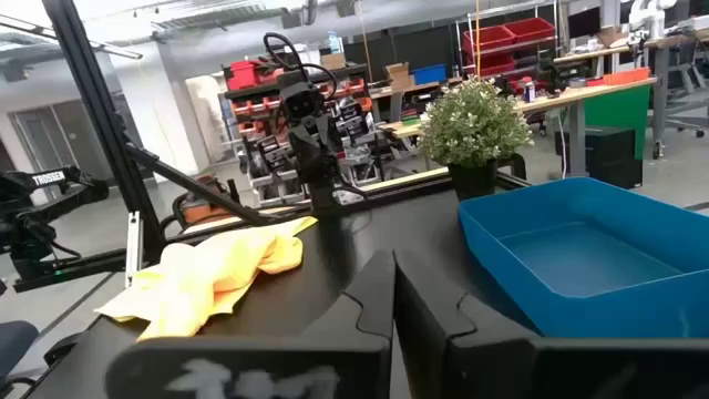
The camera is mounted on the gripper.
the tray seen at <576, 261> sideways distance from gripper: 24.8 cm right
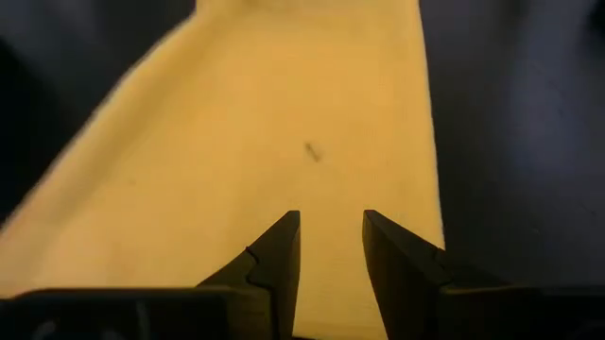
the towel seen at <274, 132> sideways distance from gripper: 2.9 cm left
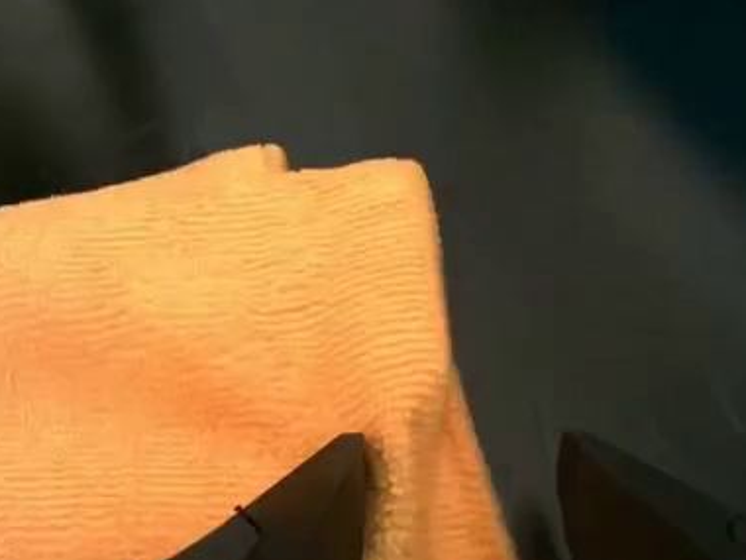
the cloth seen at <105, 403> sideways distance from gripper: 7.1 cm left
